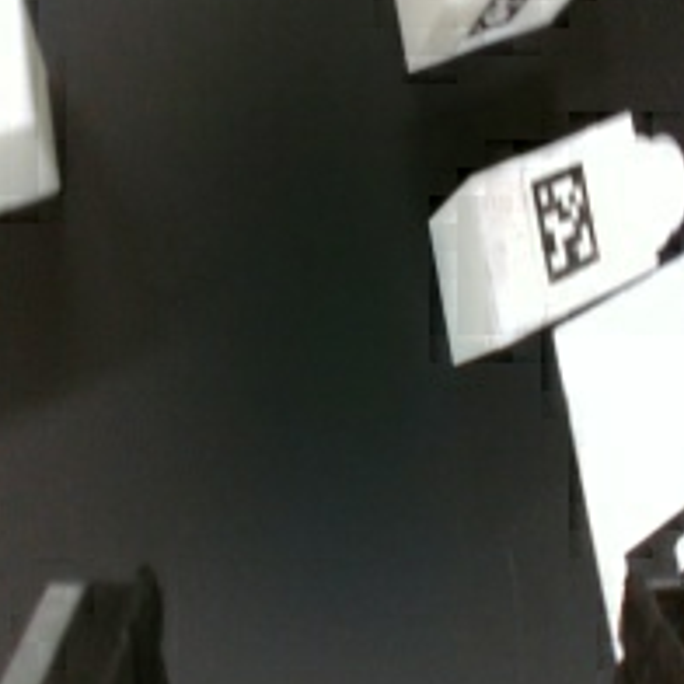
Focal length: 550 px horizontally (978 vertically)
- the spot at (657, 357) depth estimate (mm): 217
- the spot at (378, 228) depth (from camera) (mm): 192
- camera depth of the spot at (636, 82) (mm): 228
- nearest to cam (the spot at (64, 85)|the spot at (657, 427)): spot at (64, 85)
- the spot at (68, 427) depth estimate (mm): 162
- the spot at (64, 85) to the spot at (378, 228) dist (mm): 102
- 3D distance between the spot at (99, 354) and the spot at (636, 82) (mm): 214
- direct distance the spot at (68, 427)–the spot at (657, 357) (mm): 212
